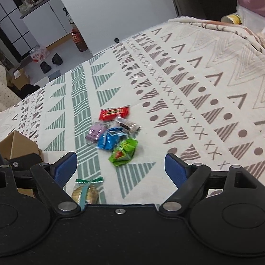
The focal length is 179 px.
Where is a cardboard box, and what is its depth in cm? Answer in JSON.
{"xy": [16, 142], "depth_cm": 32.7}
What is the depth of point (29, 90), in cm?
158.3
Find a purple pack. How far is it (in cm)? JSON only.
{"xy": [94, 133], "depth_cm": 36.6}
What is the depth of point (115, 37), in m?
1.52
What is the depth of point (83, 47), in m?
1.86
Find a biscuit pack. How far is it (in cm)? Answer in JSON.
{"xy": [86, 189], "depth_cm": 28.1}
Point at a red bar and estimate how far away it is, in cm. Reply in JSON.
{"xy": [113, 112], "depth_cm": 39.2}
